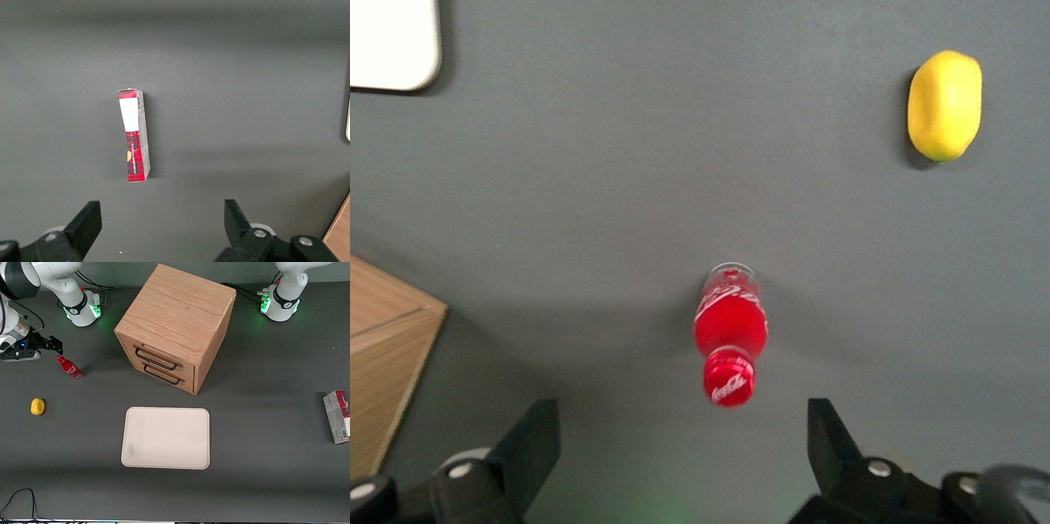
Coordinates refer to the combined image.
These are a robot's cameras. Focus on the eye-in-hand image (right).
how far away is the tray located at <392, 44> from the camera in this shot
About 361 mm.

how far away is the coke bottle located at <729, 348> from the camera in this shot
About 222 mm.

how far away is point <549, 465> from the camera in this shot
About 130 mm.

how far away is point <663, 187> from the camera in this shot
About 379 mm.

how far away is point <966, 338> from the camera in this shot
About 399 mm.

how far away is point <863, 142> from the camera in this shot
About 366 mm.

